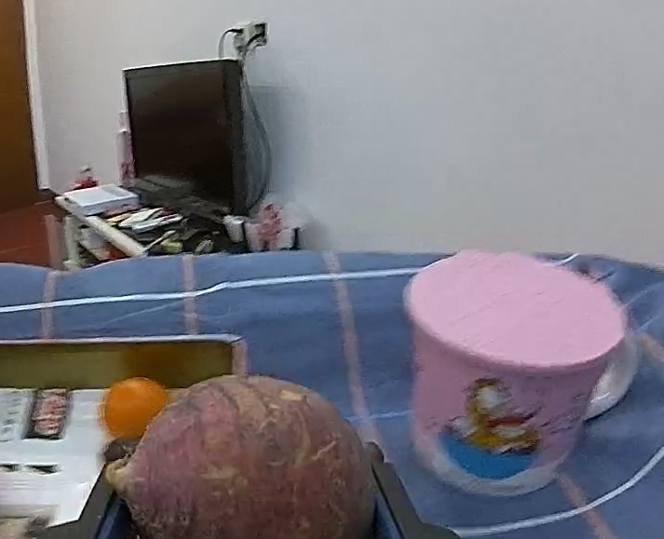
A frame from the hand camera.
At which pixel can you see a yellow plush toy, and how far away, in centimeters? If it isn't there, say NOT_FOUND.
NOT_FOUND
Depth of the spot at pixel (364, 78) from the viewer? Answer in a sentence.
From where the picture was taken, the spot at pixel (364, 78) is about 131.6 centimeters away.
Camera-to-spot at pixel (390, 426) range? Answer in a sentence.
The spot at pixel (390, 426) is at a depth of 29.8 centimeters.
